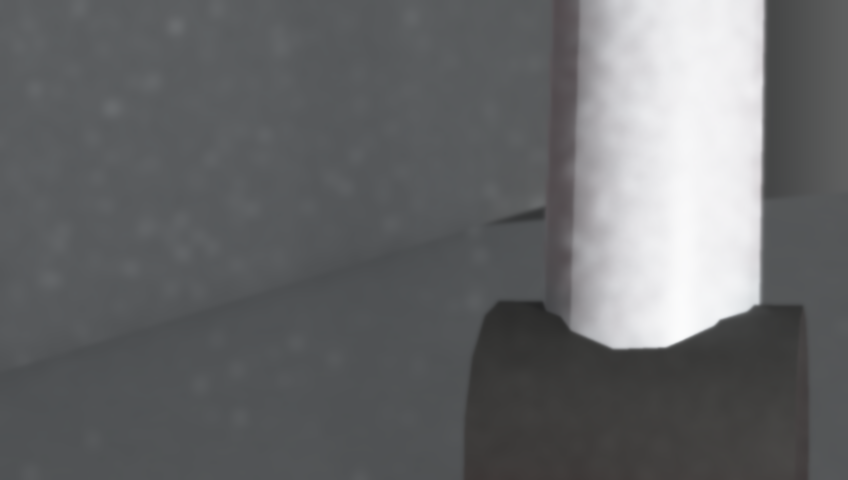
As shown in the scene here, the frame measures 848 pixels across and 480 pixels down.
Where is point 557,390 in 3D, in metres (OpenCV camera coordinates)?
(0.035, 0.040, 0.436)

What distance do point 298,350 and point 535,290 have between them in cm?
73.9

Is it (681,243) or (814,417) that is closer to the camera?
(681,243)

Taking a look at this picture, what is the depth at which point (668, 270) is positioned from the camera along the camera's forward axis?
1.443 ft

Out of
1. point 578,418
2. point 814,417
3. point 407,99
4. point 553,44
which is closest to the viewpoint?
point 578,418

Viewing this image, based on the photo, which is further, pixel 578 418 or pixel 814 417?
pixel 814 417

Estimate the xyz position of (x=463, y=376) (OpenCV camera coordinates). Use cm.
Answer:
(8.2, 28.5, 343.7)

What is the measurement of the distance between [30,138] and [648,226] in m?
3.367

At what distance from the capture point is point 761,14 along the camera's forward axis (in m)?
0.471

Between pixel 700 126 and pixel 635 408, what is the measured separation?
0.079 m

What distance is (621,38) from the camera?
45.1 centimetres

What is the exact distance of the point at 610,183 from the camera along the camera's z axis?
44.7cm

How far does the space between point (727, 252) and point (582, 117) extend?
0.178 ft

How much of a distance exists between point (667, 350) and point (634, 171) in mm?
49

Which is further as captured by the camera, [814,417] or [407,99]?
[407,99]

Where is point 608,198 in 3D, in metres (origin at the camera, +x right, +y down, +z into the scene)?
(0.050, -0.011, 0.447)

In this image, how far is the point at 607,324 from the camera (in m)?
0.442

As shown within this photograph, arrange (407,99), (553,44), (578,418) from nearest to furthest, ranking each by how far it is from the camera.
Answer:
(578,418), (553,44), (407,99)

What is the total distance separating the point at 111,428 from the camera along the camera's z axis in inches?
126.13

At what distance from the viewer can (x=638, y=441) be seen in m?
0.426

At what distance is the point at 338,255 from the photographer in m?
4.538

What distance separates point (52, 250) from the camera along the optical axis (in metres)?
3.743

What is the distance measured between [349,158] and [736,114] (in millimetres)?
4103
